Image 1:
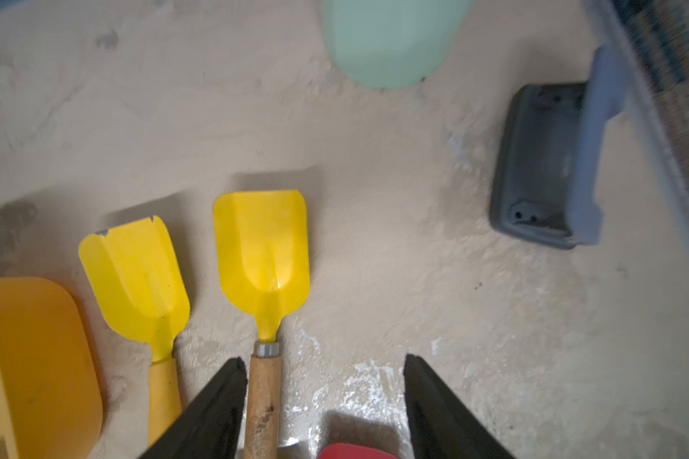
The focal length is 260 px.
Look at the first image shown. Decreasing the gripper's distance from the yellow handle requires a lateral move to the left.
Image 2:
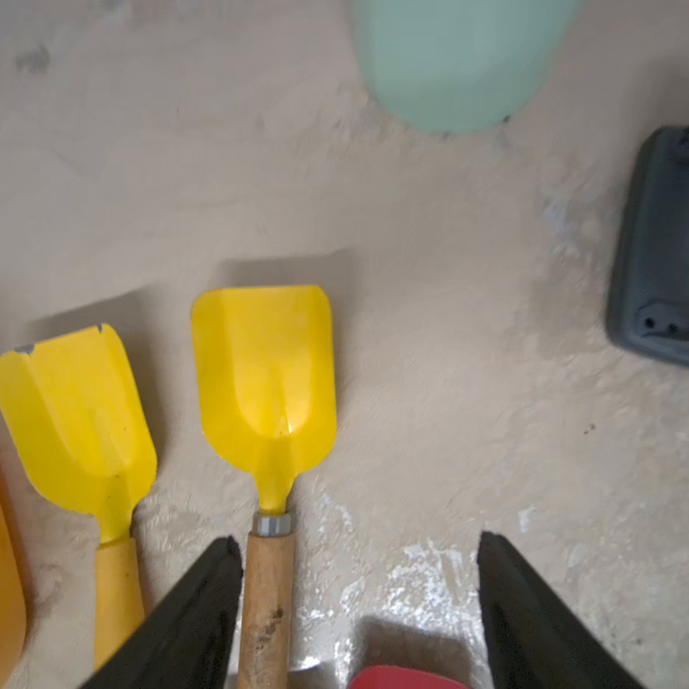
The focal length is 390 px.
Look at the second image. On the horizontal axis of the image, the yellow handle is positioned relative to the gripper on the left.
